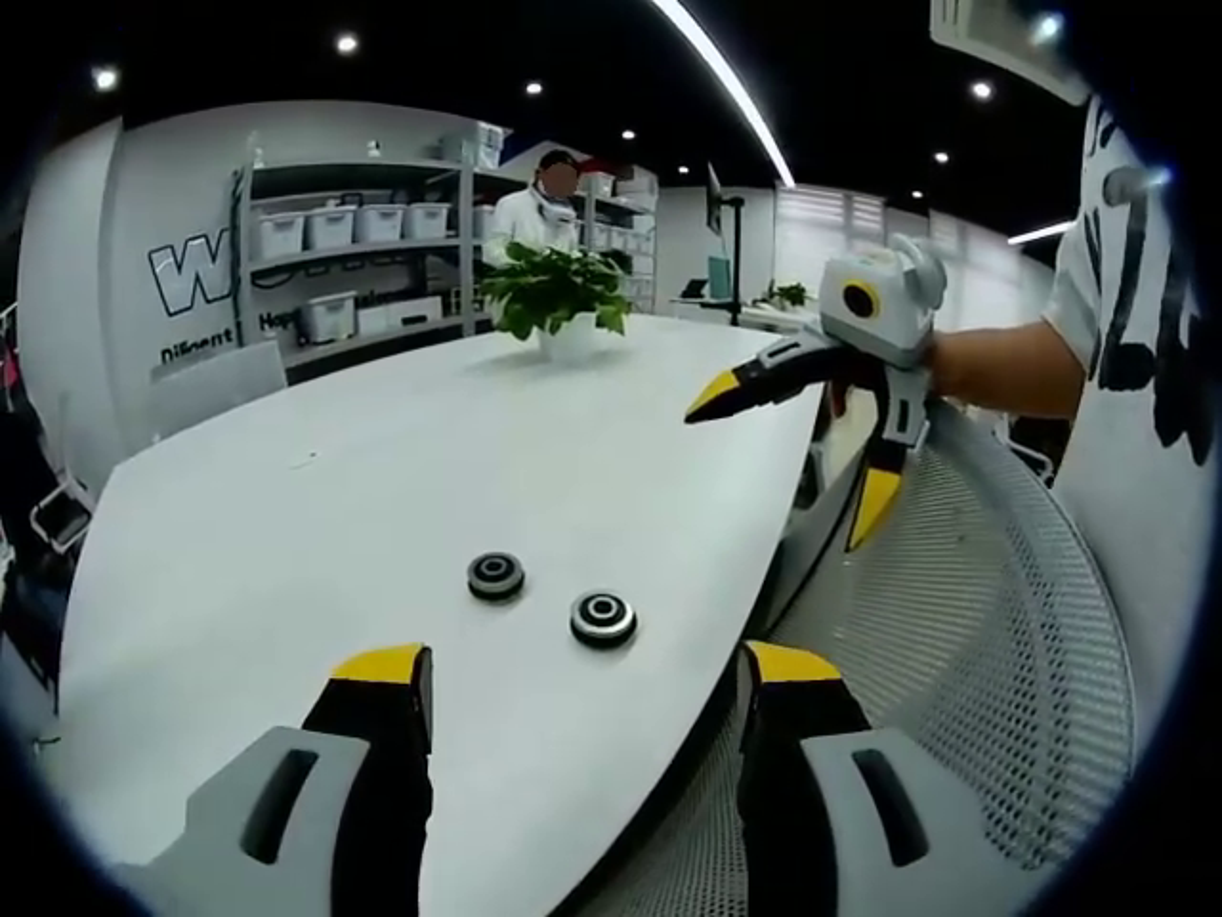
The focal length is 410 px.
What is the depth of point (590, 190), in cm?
315.4
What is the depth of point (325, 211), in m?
1.43
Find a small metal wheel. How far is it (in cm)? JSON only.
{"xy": [604, 619], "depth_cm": 24.7}
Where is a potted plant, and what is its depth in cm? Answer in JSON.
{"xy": [558, 295], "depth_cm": 86.4}
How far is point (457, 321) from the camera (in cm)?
249.8
